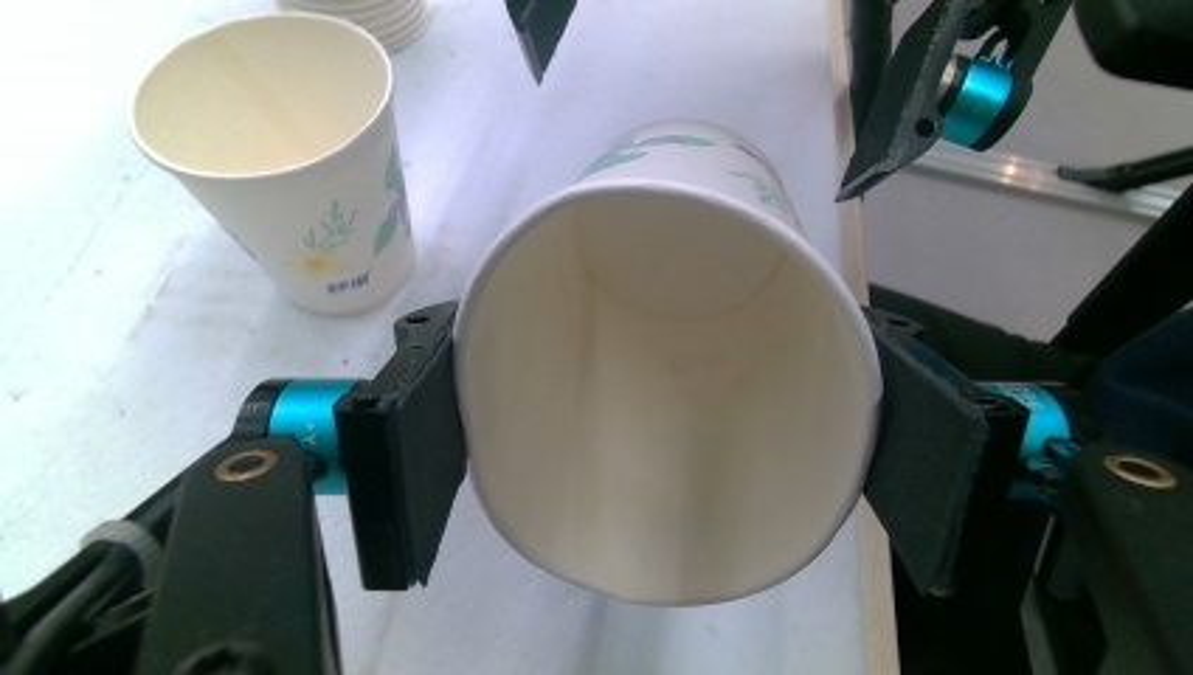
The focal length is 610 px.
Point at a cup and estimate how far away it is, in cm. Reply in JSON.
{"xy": [263, 105], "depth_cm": 20.5}
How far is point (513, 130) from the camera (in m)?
0.28
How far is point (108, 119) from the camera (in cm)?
27.6
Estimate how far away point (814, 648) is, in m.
0.18
